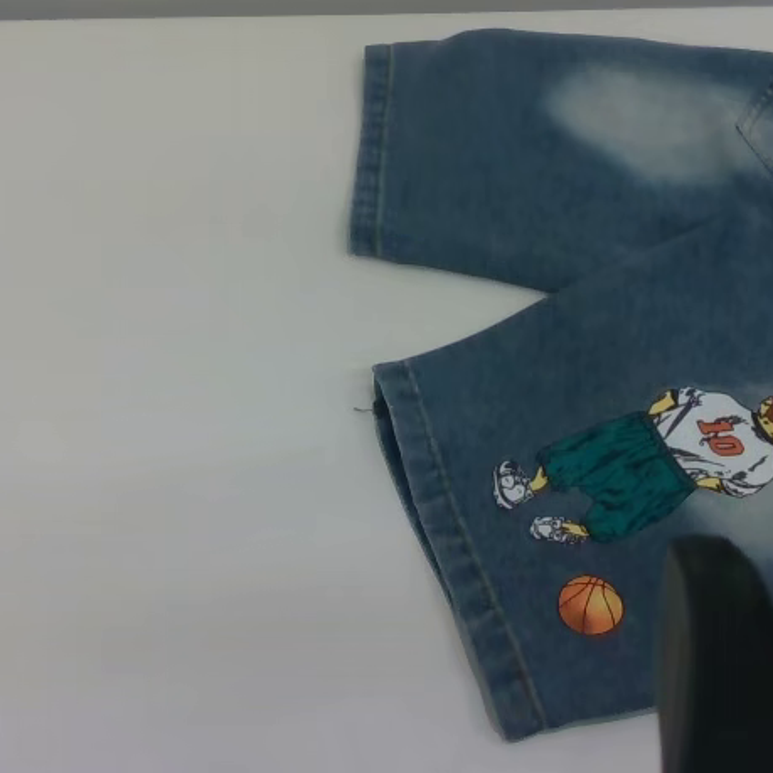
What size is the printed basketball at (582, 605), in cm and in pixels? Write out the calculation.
Actual size: about 2.7 cm
Opposite edges: (559, 605), (622, 605)
Apparent size = 622 - 559 = 63 px
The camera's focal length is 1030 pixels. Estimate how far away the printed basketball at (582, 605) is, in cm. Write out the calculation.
Distance from the camera = focal length * actual size / apparent size = 1030 * 2.7 / 63 = 44.1 cm
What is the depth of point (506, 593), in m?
0.455
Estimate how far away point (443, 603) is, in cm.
45.3
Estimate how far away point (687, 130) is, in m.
0.646
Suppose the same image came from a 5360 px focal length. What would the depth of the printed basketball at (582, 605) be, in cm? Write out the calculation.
Distance from the camera = focal length * actual size / apparent size = 5360 * 2.7 / 63 = 229.7 cm
